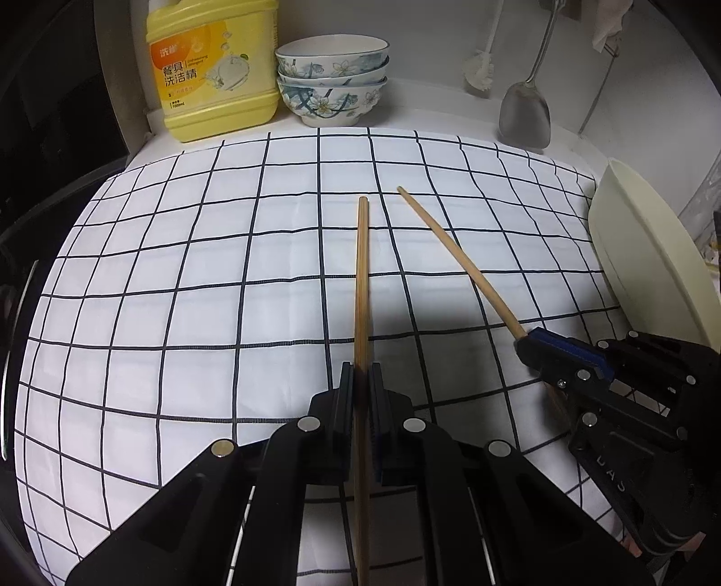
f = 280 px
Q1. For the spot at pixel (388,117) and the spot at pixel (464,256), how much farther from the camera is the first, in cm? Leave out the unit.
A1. 11.5

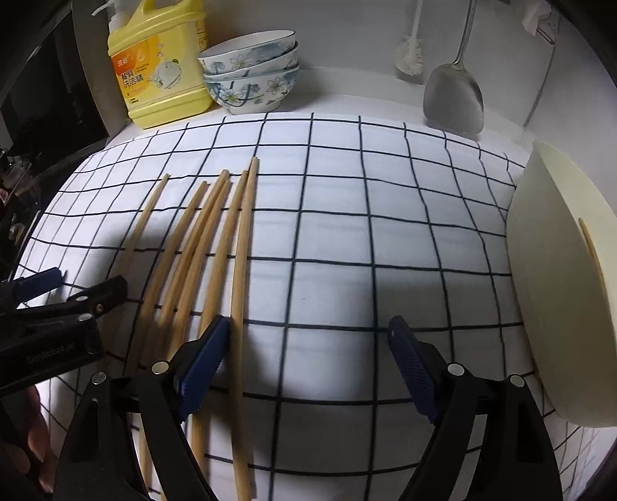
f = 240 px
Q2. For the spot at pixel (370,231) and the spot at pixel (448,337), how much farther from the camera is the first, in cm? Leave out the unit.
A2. 3.6

